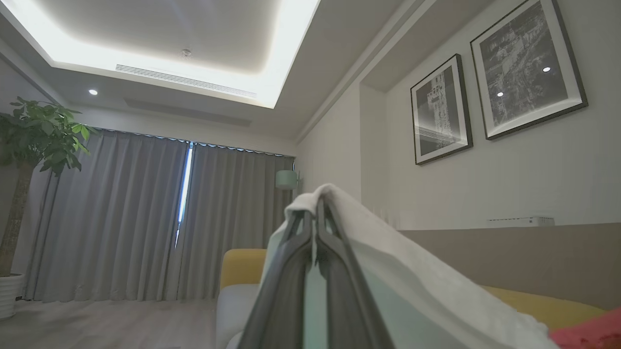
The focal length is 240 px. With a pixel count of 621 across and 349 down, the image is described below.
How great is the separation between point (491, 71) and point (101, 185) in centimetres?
384.2

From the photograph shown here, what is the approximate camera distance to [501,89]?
117.5 centimetres

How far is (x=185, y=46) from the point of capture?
2.307m

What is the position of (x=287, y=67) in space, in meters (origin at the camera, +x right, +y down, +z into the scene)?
(-0.213, -1.010, 2.305)

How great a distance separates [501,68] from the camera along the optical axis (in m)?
1.183

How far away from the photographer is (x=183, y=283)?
2.840m

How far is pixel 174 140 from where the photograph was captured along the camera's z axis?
3.233 m

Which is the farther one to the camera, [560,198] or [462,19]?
[462,19]

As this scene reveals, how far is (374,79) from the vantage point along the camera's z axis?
79.46 inches

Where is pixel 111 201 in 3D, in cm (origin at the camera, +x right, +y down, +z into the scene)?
(-237.7, 32.0, 280.5)

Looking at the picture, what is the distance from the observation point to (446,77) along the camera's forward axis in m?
1.525

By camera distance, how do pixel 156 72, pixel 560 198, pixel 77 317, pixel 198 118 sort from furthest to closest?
pixel 198 118 → pixel 156 72 → pixel 77 317 → pixel 560 198

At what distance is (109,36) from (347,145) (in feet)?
7.938

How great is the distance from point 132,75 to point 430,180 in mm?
2990

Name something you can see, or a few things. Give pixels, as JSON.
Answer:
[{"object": "garment", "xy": [390, 262]}]

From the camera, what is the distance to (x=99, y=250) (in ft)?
8.645

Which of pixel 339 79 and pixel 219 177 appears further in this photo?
pixel 219 177

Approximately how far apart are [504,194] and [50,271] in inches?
159.42
